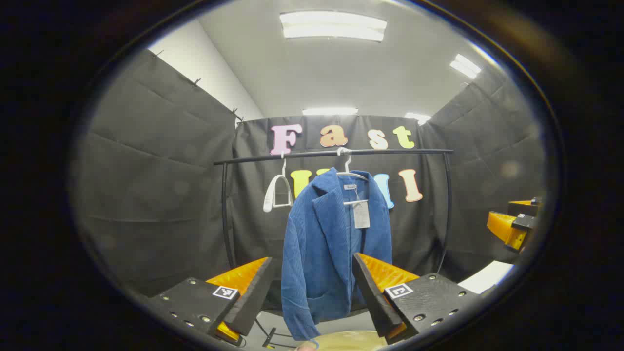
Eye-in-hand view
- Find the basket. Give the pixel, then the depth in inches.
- No basket visible.
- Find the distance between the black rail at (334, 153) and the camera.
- 20.0 inches.
